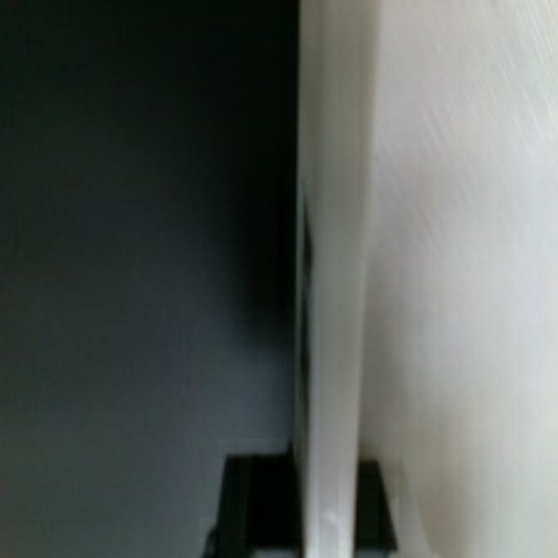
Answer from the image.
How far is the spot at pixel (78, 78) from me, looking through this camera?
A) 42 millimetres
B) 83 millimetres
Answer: B
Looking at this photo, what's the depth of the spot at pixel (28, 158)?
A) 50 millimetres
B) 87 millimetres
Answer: B
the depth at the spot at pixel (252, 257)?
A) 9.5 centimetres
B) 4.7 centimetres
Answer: A
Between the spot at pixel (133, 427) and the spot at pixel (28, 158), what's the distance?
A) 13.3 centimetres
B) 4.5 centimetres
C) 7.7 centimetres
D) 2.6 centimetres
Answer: B
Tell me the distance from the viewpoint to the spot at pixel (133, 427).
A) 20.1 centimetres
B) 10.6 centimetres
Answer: B
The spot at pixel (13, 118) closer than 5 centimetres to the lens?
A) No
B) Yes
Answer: A
